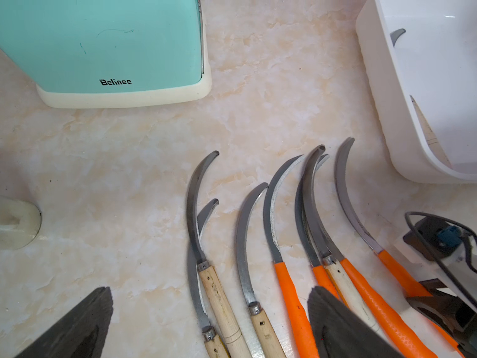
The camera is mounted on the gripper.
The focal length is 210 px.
Should the hand be moved left or right to match up with the orange handle at (398,332)? Tell me briefly. -> Going by the photo, right.
How far forward of the tool tip is the orange handle at (398,332), along the tool axis in inches? Tell me briefly. -> 3.8 in.
Identify whether the end effector should move up or down in the wrist image to point at the wooden handle at (231,332). Tell me briefly. -> Needs to go down.
Work out how far left or right the orange-handled sickle at (413,288) is from the claw. Use inches. Tell me briefly. -> Something like 10.9 in to the right.
if the hand moves 9 in straight ahead, does it still fall short of the orange-handled sickle at (413,288)
Answer yes or no. -> no
Find the gripper-frame vertical offset from the pointing axis to the orange handle at (398,332). Use inches. Answer in a sentence. -> Moving 7.7 in down aligns it.
